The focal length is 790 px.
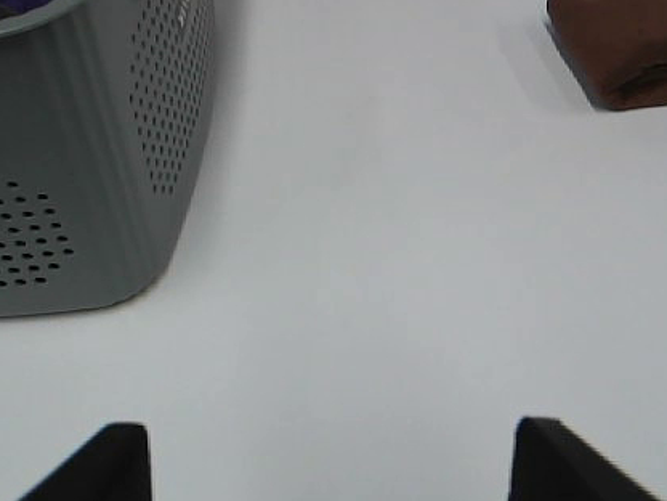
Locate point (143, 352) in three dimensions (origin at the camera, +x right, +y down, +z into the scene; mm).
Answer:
(-105, 56, 437)

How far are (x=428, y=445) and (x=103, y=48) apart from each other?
0.242 metres

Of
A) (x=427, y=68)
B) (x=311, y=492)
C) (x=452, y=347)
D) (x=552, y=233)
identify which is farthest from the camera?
(x=427, y=68)

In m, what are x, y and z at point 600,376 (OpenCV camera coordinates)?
(0.140, 0.066, 0.418)

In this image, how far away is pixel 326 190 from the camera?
51.8cm

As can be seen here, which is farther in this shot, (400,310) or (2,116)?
(400,310)

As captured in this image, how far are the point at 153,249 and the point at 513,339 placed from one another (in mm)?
207

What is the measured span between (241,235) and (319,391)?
12.4 centimetres

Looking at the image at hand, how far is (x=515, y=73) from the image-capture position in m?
0.592

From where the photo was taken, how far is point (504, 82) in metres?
0.585

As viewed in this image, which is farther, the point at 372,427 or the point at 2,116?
the point at 372,427

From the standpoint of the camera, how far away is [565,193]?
50.8 cm

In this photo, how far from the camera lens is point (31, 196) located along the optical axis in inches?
14.81

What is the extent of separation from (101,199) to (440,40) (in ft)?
1.095

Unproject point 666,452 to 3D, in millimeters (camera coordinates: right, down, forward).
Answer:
(162, 98, 389)

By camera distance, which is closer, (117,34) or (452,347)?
(117,34)

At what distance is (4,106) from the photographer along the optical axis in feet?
1.100

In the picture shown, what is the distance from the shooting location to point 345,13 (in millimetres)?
652

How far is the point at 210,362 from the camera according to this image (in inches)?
16.96

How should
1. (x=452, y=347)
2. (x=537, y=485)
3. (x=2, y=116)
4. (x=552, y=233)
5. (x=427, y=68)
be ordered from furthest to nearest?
(x=427, y=68), (x=552, y=233), (x=452, y=347), (x=2, y=116), (x=537, y=485)

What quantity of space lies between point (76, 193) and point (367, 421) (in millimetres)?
184

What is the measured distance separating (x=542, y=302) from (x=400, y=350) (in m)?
0.088

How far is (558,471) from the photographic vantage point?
0.325 ft
